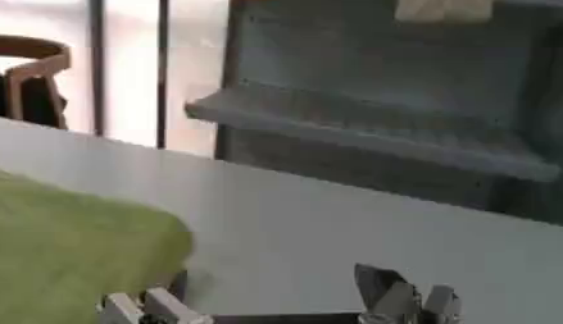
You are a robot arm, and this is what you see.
What is the depth value of the point at (x=439, y=99)? No need to be exact.
Answer:
1.3 metres
Give the depth of the point at (x=162, y=270) relative to the camera. No need to be exact.
Answer:
0.3 metres
Give the depth of the point at (x=104, y=254) relative to the camera. No need to be exact.
Answer:
0.3 metres
how much deeper in the frame is the point at (x=81, y=64) than the point at (x=350, y=115)
No need to be exact.
Answer:
0.6 metres
